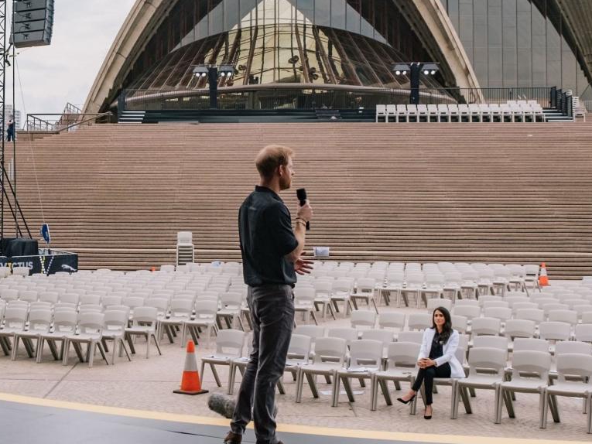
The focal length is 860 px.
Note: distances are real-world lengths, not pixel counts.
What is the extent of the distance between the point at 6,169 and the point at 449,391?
23.7m

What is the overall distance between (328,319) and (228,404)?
1004cm

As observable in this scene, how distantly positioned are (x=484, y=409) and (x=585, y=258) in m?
15.1

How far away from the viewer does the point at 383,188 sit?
28154 mm

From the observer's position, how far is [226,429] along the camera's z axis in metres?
5.09

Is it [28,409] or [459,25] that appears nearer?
[28,409]

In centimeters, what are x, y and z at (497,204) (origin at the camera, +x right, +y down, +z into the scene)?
(623, -53, 2626)

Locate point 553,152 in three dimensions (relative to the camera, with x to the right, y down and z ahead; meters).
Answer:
(9.39, -2.51, 30.63)

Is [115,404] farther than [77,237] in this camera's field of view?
No

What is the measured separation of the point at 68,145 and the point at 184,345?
22589 mm

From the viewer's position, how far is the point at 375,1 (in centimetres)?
5320

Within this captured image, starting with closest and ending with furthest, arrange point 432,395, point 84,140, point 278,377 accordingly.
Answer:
point 278,377
point 432,395
point 84,140

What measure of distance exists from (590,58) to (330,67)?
18.1 metres

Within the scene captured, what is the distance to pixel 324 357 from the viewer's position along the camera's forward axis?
30.4ft

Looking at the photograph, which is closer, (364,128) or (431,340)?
(431,340)

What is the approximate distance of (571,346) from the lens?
28.5 ft

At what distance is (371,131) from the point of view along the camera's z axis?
1343 inches

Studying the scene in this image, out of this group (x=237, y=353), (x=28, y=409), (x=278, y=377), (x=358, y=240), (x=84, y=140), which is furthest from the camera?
(x=84, y=140)

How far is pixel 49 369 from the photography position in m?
10.7

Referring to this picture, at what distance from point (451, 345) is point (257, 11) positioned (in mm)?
46787

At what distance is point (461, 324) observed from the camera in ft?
36.0

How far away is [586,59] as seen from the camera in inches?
2135

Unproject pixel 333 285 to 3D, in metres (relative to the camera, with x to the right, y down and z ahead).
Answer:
(0.69, 1.14, 15.67)
